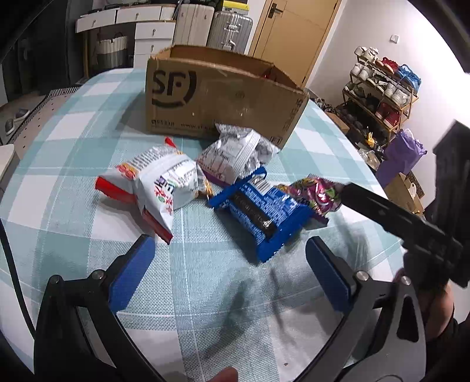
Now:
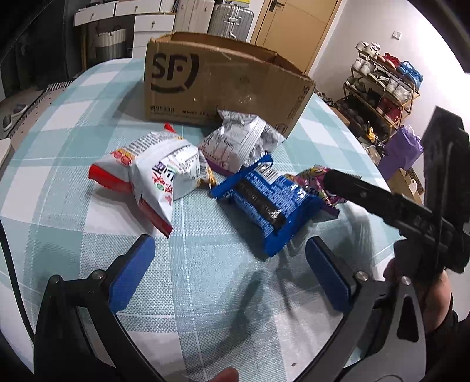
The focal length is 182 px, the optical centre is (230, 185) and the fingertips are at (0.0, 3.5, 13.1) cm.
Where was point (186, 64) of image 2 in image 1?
[184, 80]
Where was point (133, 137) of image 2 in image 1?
[135, 150]
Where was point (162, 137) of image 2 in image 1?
[163, 152]
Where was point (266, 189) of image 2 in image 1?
[259, 200]
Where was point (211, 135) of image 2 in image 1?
[209, 148]
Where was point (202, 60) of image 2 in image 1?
[200, 77]
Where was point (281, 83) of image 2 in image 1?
[275, 97]
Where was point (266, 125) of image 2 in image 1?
[260, 138]
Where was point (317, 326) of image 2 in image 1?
[308, 328]
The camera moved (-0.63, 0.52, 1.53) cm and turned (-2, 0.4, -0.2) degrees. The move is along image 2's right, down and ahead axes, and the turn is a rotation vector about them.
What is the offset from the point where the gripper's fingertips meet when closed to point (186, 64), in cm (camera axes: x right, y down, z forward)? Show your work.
In image 1: (184, 80)
Lens distortion: too large to triangulate
Depth by eye: about 18.2 cm
Right of the camera: about -5.4 cm
Down from the camera: about -14.9 cm
From the fingertips = (right, down, depth) - fingertips = (-5.4, -14.9, 18.2) - (0.0, 3.5, 13.1) = (-5.4, -18.4, 5.1) cm
If I closed now, would that point be between the fingertips? no
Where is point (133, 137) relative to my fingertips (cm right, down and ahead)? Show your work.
In image 1: (135, 150)
Lens distortion: too large to triangulate
Depth by eye: about 22.1 cm
Right of the camera: about -13.5 cm
Down from the camera: about -6.7 cm
From the fingertips = (right, down, depth) - fingertips = (-13.5, -6.7, 22.1) - (0.0, 3.5, 13.1) = (-13.5, -10.2, 9.0) cm
If I closed now, would that point be between the fingertips? no
